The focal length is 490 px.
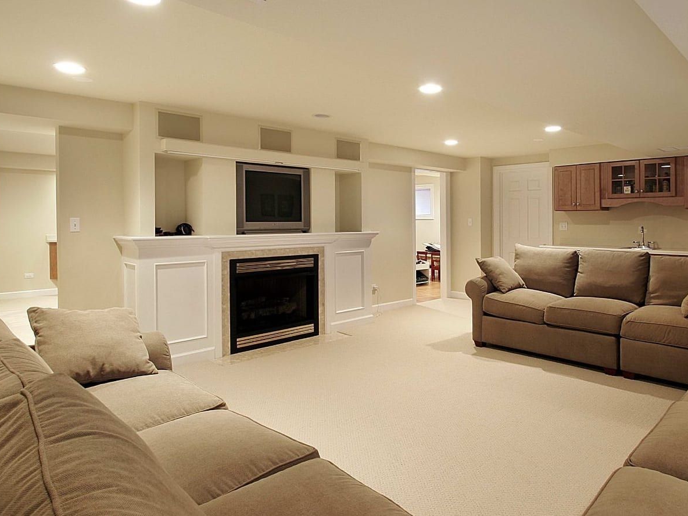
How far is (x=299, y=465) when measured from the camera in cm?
150

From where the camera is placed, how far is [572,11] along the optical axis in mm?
1791

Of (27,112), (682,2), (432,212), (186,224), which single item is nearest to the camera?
(682,2)

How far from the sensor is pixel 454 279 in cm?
781

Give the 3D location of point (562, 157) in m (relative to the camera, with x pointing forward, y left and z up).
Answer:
(6.56, -3.00, 1.38)

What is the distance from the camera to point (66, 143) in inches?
169

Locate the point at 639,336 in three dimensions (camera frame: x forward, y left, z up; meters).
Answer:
(3.57, -2.24, -0.60)

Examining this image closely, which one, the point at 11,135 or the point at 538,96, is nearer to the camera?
the point at 538,96

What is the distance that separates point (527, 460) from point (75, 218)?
3.95 m

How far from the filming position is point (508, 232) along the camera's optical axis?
7.45 metres

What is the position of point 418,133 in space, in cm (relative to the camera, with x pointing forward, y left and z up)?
(556, -85, 142)

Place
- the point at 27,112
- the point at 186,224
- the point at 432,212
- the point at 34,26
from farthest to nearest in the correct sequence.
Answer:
the point at 432,212 → the point at 186,224 → the point at 27,112 → the point at 34,26

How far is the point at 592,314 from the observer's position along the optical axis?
12.7 ft

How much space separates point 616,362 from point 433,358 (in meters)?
1.50

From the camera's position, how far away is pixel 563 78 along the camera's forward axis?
258 centimetres

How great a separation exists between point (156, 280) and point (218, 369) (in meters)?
0.91

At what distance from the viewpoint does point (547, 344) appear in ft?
13.7

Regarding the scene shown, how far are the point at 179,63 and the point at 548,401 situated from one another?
3314mm

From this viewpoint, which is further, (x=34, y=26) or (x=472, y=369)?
(x=472, y=369)

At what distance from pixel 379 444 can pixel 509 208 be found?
5569 millimetres

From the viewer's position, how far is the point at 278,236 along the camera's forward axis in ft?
15.9

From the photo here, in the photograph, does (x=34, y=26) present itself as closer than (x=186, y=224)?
Yes

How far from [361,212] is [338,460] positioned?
3761 millimetres
